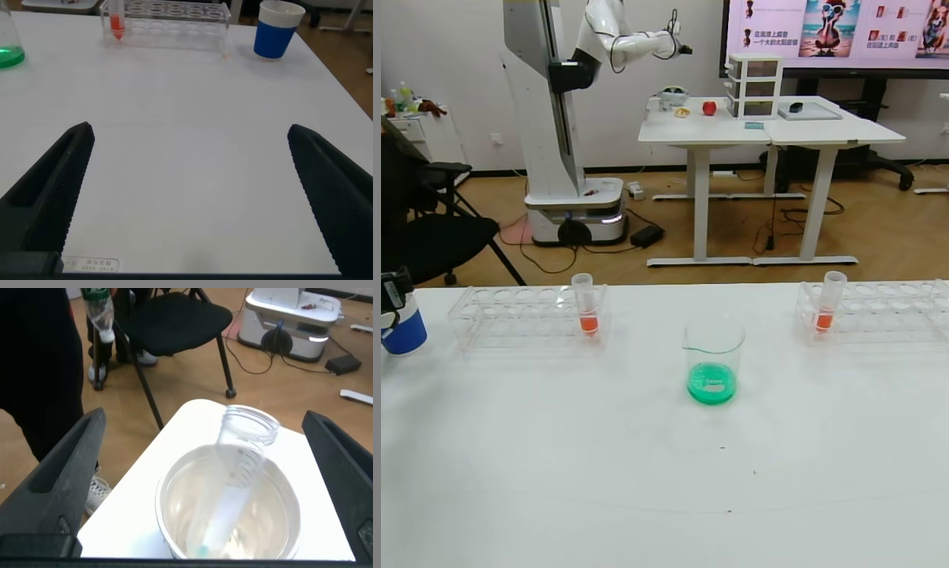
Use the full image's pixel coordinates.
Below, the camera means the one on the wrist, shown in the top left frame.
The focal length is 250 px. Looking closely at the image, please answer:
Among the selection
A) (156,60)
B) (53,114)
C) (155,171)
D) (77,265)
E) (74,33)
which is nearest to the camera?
(77,265)

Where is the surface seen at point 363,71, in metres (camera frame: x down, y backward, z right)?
(-0.567, -2.155, 1.455)

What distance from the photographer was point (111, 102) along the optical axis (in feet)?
1.20

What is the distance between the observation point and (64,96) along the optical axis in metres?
0.37

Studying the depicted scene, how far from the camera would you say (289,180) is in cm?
29.2

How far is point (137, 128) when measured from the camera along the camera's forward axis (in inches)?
13.09

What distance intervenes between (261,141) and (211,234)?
152 millimetres

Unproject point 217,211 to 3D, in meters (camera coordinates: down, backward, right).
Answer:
(0.072, -0.254, 0.030)

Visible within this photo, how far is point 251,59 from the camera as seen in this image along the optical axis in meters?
0.51

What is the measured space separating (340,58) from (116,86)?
248.6 centimetres

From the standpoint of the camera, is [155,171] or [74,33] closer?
[155,171]

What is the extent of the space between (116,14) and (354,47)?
276.4cm

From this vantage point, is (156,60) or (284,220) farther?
(156,60)

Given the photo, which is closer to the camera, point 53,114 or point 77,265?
point 77,265

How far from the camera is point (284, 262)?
8.84 inches

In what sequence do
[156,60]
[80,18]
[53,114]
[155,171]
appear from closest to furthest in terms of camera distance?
1. [155,171]
2. [53,114]
3. [156,60]
4. [80,18]

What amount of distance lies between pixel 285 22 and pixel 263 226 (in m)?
0.36

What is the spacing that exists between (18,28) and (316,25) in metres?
3.05

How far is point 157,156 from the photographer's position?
29.9 cm

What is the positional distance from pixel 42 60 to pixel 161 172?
33.3cm

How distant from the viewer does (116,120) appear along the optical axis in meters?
0.34

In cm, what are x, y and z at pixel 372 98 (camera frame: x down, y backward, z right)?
(-29.3, -184.4, 131.0)

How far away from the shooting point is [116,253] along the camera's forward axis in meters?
0.21
